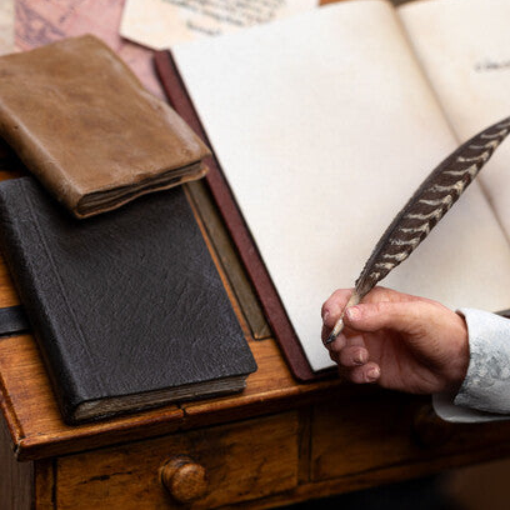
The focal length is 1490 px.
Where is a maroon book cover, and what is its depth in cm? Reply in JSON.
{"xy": [236, 225], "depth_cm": 20.7}
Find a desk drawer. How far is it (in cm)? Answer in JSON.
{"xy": [399, 436], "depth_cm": 21.2}
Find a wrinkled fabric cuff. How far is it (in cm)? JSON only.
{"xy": [505, 365], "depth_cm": 19.1}
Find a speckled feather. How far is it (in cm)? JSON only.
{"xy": [429, 206], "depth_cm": 18.9}
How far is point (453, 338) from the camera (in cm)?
19.0
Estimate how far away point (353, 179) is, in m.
0.21
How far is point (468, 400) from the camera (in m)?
0.19
